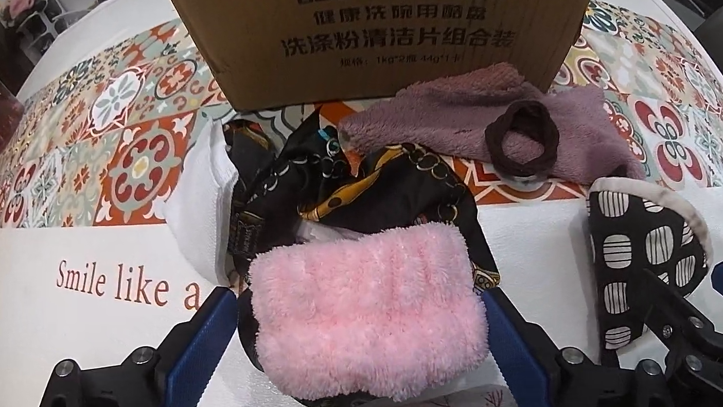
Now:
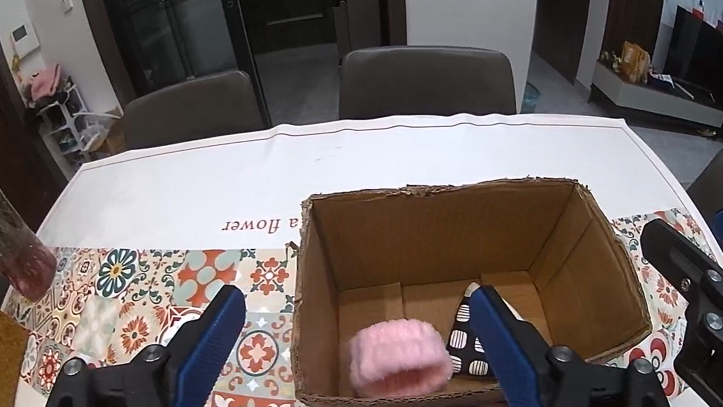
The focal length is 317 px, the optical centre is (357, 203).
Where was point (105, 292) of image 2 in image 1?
[58, 101]
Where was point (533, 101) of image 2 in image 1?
out of view
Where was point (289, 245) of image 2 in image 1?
out of view
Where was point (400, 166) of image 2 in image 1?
out of view
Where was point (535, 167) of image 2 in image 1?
out of view
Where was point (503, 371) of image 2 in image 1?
on the gripper
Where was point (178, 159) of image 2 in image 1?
out of view
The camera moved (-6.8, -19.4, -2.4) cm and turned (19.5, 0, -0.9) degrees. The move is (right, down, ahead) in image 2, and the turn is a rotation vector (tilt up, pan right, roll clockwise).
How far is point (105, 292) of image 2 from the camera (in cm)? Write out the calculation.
Match in image 1: (58, 101)
Lens distortion: too large to triangulate
Estimated depth: about 36.3 cm
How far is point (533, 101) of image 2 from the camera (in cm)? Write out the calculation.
Match in image 1: out of view, so can't triangulate
Estimated depth: about 160.6 cm
